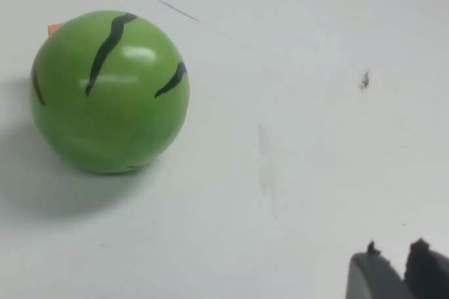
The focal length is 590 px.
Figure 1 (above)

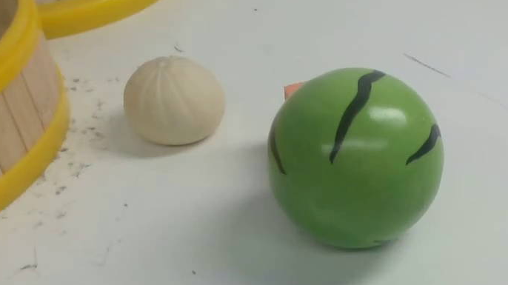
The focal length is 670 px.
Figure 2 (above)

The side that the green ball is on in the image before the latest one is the left.
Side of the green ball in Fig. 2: right.
